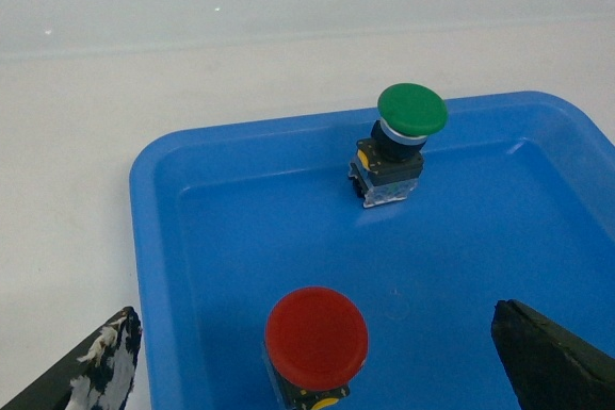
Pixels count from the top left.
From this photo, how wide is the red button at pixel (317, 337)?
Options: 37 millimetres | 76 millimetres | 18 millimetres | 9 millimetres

37 millimetres

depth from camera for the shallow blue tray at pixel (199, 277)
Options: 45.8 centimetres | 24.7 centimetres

24.7 centimetres

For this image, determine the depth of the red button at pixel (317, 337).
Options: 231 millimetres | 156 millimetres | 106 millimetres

156 millimetres

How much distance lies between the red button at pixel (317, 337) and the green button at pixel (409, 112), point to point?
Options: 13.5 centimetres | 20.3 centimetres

13.5 centimetres

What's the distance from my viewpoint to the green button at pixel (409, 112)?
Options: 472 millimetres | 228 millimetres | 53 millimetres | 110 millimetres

228 millimetres

